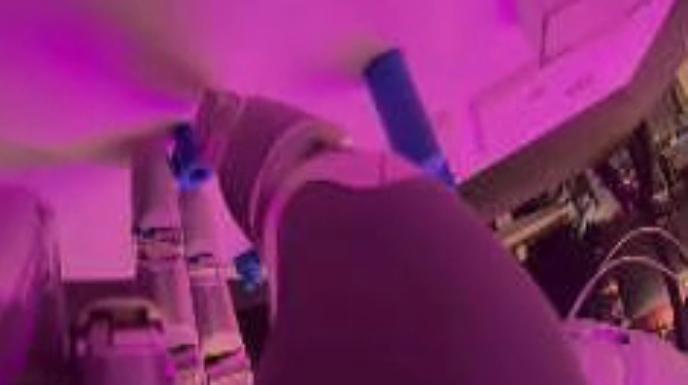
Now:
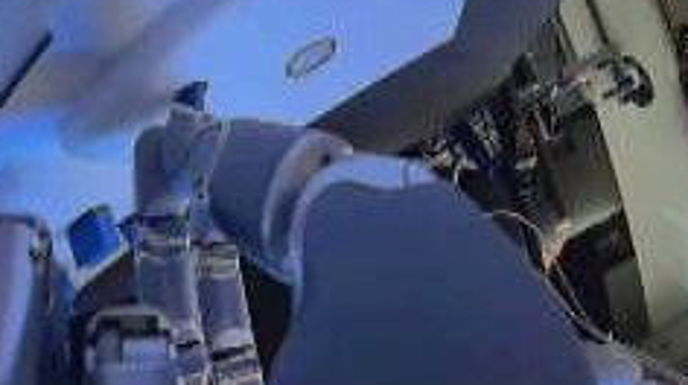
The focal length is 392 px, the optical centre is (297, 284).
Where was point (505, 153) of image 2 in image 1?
[642, 189]
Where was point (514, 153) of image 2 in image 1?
[651, 188]
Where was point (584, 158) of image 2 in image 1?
out of view
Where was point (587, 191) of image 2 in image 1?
out of view
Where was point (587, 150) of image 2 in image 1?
out of view
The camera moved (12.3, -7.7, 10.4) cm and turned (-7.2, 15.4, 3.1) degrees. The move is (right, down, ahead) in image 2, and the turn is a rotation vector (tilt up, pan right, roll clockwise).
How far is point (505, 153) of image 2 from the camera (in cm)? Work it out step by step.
In image 1: (642, 189)
Lens distortion: too large to triangulate
Estimated depth ≈ 55.6 cm
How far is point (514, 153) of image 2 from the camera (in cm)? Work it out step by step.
In image 1: (651, 188)
Lens distortion: too large to triangulate
Estimated depth ≈ 53.8 cm
